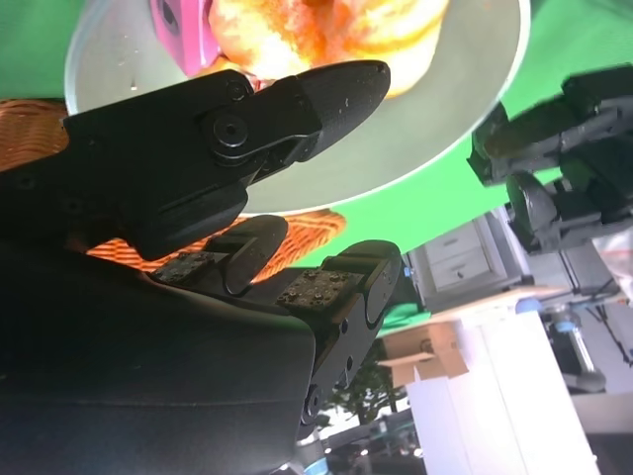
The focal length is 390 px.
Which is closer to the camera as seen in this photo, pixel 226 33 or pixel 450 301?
pixel 226 33

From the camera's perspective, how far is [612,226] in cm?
21.5

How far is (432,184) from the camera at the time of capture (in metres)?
0.51

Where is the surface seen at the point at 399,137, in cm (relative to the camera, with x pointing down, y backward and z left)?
(-6.6, -25.3, -5.1)

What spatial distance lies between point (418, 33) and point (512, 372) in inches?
92.85

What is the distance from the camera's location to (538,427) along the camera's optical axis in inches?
79.24

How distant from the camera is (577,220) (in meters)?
0.21

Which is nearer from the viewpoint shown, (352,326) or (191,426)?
(191,426)

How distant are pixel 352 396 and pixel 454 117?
166.42 inches

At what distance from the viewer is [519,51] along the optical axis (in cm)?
16.8

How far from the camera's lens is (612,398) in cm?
454.6

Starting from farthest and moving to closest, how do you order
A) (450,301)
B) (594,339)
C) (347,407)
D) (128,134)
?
(347,407), (594,339), (450,301), (128,134)

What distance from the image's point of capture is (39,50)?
0.21 meters

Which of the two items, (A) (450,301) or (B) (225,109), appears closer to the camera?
(B) (225,109)

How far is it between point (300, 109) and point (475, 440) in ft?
8.74

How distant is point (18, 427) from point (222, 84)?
0.07 m

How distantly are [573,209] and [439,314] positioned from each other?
187.6 centimetres

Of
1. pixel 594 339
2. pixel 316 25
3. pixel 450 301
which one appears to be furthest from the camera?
pixel 594 339

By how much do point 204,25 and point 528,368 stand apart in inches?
93.18

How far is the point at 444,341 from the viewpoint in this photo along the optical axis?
221.5cm

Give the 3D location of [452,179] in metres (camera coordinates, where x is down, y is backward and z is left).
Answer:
(-0.075, -0.504, -0.172)

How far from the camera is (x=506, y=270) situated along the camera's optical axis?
1939 millimetres

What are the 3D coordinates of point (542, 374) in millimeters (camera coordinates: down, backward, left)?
(730, -2013, -1168)
